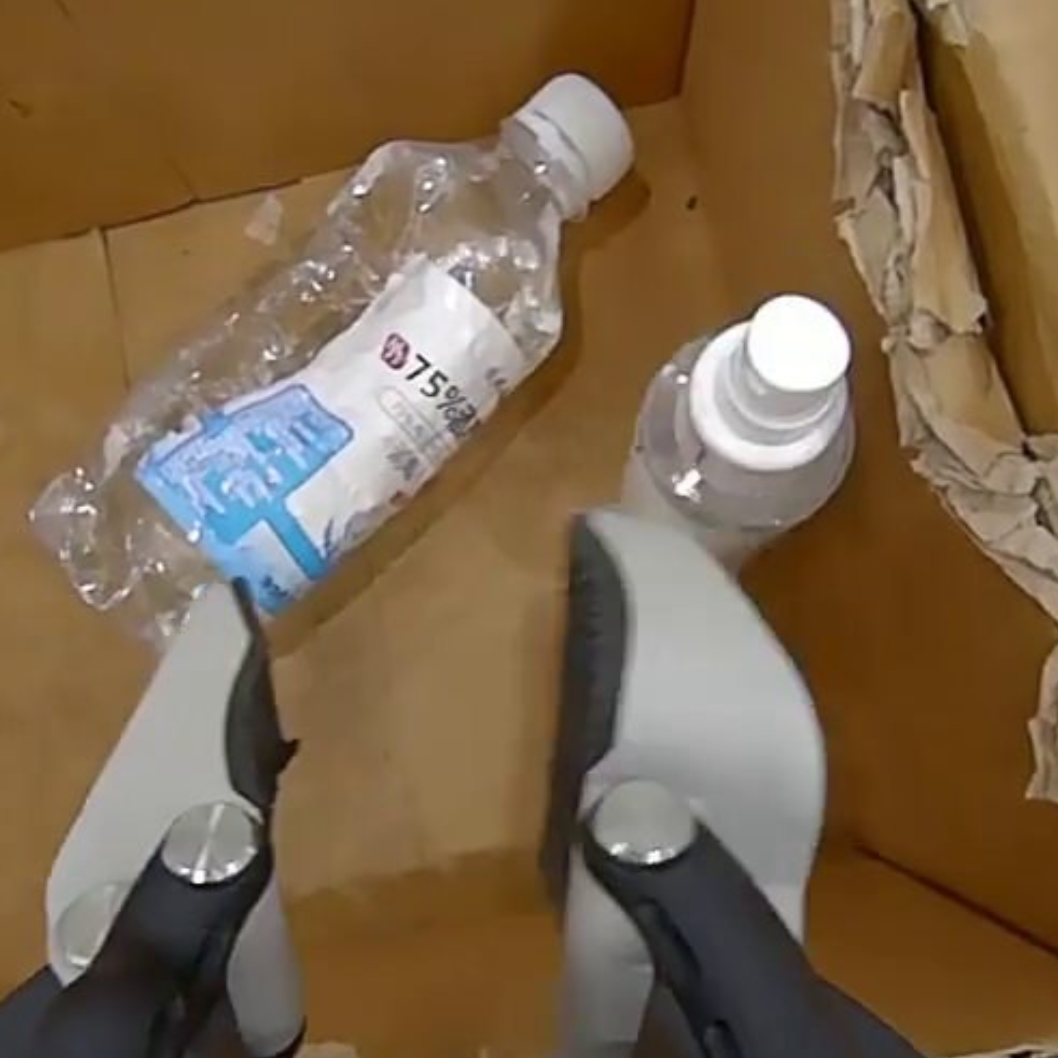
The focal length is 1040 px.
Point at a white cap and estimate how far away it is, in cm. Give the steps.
Location: (574, 115)
Edge pixels: (546, 85), (617, 182)
Span in the image = sqrt((617 - 546)**2 + (182 - 85)**2) = 120 px
True span ~ 3.1 cm
Distance = focal length * true span / span in the image = 1040 * 3.1 / 120 = 26.9 cm
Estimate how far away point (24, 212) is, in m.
0.309
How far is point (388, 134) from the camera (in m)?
0.302
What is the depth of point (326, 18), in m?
0.254
